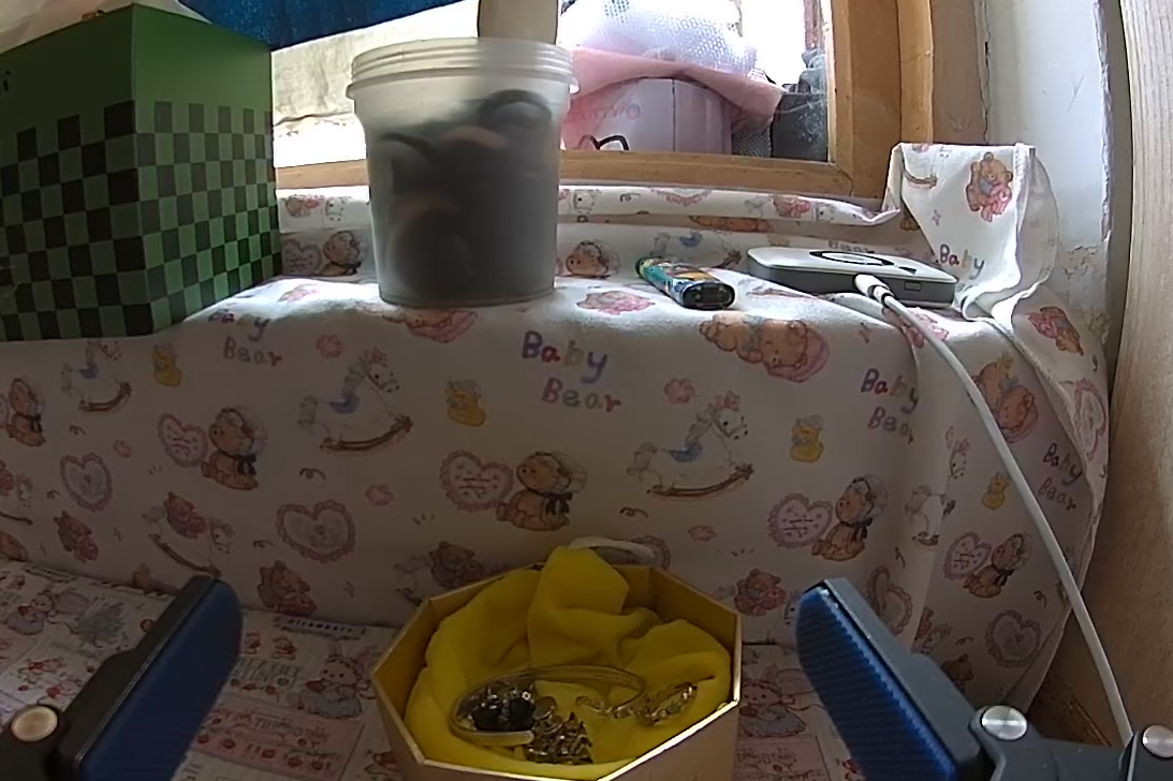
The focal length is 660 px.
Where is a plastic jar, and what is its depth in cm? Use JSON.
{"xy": [463, 120], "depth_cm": 23.1}
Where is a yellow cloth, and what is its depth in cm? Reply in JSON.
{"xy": [565, 614], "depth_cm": 23.4}
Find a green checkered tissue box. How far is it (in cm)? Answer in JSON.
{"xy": [93, 173], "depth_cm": 20.5}
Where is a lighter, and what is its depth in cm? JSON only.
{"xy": [689, 284], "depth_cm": 24.9}
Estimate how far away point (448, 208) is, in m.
0.24
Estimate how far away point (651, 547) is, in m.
0.26
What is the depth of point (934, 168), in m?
0.28
